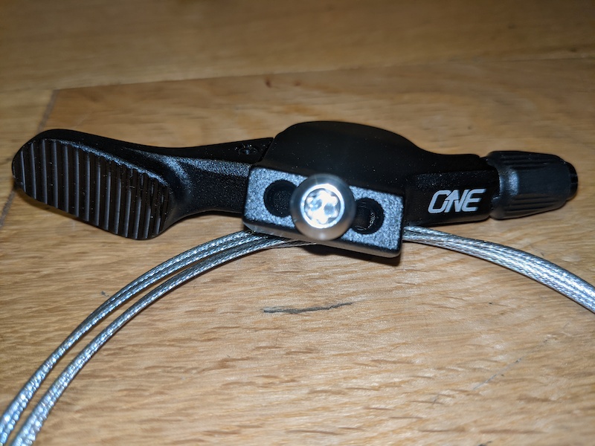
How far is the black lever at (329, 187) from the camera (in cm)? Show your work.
Opposite edges: (13, 163), (564, 205)
True size ≈ 8.8 cm
Size in the image = √((564 - 13)² + (205 - 163)²) = 553 px
Focal length ≈ 460 px
Distance = focal length · true size / size in the image = 460 · 8.8 / 553 = 7.3 cm
